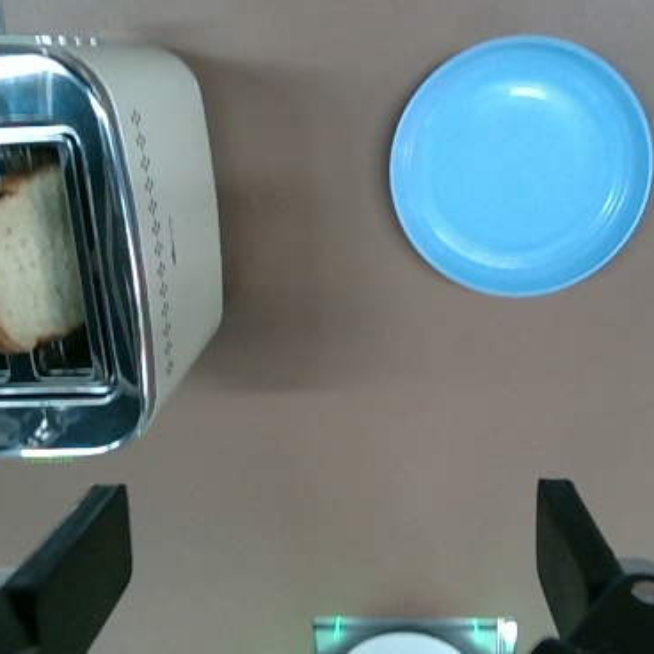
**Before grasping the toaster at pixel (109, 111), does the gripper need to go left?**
yep

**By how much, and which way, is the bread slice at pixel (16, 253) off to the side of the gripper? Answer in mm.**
left by 188 millimeters

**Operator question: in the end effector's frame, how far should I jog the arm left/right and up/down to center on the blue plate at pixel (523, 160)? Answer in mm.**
right by 121 millimeters; up by 87 millimeters

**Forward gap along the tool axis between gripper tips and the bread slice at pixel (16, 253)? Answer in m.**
0.212 meters

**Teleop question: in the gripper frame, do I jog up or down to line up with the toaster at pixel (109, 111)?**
up

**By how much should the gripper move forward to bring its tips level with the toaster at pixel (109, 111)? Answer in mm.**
219 millimeters

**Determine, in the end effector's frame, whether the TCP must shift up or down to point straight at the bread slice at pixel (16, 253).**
up

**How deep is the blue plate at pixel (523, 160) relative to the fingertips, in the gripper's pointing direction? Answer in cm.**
38.2 centimeters

